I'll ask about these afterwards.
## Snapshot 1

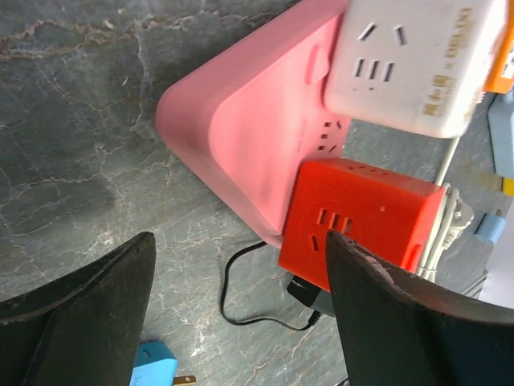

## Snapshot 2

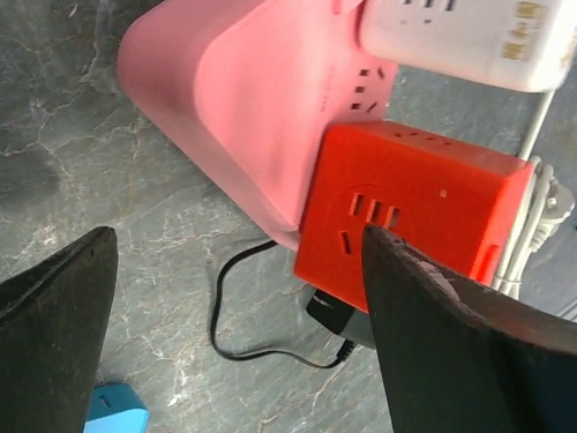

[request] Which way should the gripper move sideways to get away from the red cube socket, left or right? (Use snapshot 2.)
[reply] left
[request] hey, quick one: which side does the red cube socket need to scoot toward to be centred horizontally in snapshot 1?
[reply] left
